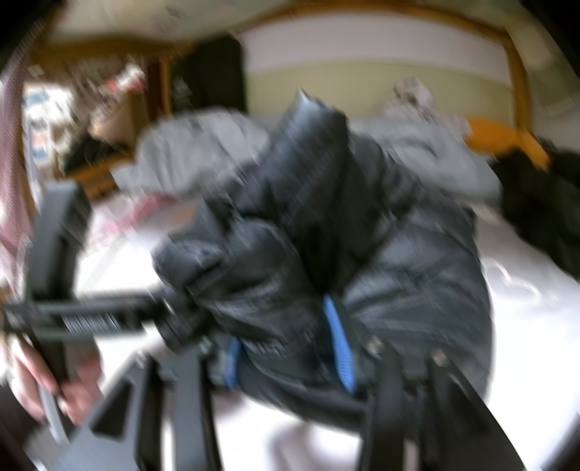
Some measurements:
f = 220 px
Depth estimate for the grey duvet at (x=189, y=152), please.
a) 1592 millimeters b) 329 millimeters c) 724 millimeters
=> c
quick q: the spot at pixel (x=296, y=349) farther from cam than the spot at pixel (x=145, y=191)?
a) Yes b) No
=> b
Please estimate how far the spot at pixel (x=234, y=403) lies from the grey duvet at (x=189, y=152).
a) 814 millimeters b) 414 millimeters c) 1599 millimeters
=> a
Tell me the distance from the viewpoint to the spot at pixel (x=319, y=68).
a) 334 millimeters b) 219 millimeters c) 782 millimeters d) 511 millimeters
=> c
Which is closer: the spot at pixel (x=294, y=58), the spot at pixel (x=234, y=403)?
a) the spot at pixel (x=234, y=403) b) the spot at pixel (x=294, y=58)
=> a
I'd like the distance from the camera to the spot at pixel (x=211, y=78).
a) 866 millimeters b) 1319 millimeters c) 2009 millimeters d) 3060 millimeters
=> a
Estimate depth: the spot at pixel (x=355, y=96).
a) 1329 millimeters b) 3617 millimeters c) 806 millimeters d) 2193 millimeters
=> c
